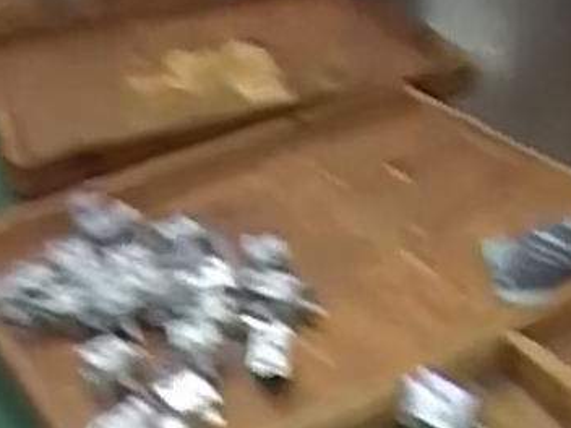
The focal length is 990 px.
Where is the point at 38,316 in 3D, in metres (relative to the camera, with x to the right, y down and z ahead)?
(-0.181, 0.077, 0.752)

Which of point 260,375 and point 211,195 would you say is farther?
point 211,195

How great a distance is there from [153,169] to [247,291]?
20.6 cm

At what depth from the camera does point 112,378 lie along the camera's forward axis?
67.9 centimetres

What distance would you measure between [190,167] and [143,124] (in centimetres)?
18.6

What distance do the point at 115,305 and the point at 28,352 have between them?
6.8cm

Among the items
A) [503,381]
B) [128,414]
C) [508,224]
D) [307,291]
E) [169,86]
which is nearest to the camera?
[503,381]

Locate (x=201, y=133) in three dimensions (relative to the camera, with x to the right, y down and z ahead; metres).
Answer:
(-0.077, -0.074, 0.944)

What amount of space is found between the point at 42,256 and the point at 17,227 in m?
0.077

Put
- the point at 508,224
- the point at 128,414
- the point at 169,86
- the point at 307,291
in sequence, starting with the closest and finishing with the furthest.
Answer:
the point at 128,414
the point at 307,291
the point at 508,224
the point at 169,86

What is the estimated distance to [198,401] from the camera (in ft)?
2.113

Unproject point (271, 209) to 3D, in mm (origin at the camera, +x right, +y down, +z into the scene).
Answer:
(-12, -3, 905)

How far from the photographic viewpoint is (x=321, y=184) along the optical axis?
0.897 meters

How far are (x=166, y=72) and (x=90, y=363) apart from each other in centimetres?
42.6

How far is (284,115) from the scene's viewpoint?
35.93 inches

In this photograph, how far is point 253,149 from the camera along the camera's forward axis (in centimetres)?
84.8

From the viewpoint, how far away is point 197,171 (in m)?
0.882

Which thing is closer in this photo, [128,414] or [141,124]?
[128,414]

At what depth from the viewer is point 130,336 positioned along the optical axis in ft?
2.365

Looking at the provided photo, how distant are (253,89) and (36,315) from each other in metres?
0.383

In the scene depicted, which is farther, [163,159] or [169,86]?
[169,86]

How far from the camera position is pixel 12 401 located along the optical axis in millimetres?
683

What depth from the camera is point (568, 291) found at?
687 millimetres
